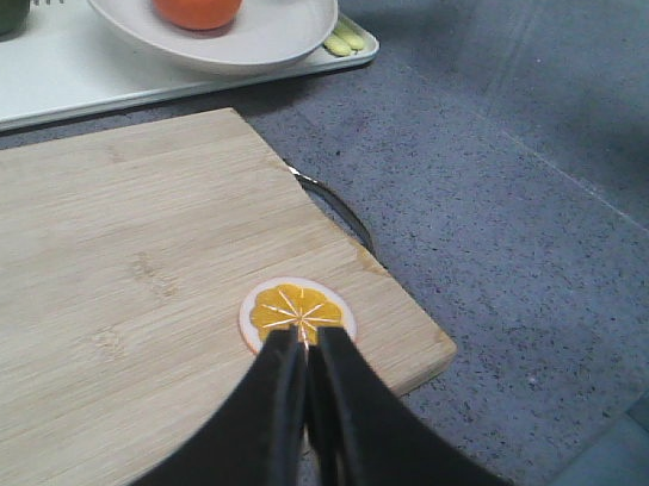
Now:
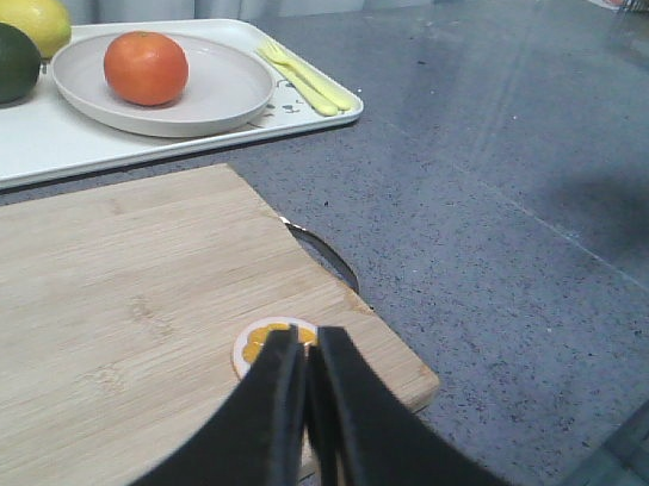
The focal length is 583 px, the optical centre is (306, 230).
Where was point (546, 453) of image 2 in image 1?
[566, 423]
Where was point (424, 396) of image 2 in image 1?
[439, 363]
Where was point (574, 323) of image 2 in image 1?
[597, 285]
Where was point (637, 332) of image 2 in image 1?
out of view
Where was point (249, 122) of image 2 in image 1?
hidden
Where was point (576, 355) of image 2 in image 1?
[599, 319]
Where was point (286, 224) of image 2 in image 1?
[296, 175]
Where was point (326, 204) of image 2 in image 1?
[337, 153]
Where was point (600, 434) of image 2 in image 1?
[622, 403]
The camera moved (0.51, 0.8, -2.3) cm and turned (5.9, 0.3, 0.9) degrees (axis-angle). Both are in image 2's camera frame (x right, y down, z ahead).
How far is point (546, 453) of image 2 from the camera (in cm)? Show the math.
Match in image 1: (566, 423)
Lens distortion: small
Corrected for the turn = (566, 423) rotated by (-5.9, -0.3, -0.9) degrees = (576, 487)
Disparity in y = 487 − 453 = 34 px
Pixels from centre = 487 − 230 = 257 px
Depth = (focal length × move down − pixels from centre × move ahead) ÷ disparity = (583 × 0.8 − 257 × (-2.3)) ÷ 34 = (466.4 − (-591.1)) ÷ 34 = 1057.5 ÷ 34 = 31.1 cm
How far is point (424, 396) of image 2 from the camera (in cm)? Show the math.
Match in image 1: (439, 363)
Lens distortion: small
Corrected for the turn = (439, 363) rotated by (-5.9, -0.3, -0.9) degrees = (442, 426)
Disparity in y = 426 − 396 = 30 px
Pixels from centre = 426 − 230 = 196 px
Depth = (focal length × move down − pixels from centre × move ahead) ÷ disparity = (583 × 0.8 − 196 × (-2.3)) ÷ 30 = (466.4 − (-450.8)) ÷ 30 = 917.2 ÷ 30 = 30.6 cm
